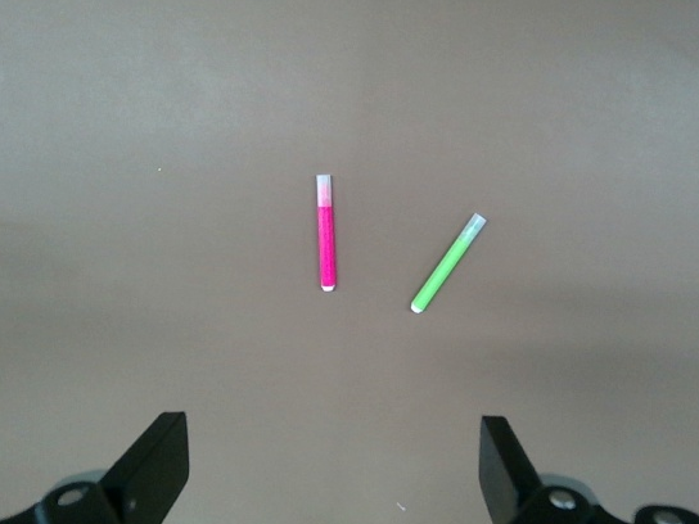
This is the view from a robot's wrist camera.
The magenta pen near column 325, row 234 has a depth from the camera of 56.7 centimeters.
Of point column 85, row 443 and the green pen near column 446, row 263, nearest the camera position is the green pen near column 446, row 263.
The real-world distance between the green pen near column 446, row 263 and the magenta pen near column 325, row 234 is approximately 14.1 centimeters.
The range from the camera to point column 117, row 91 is 56.2 centimeters.
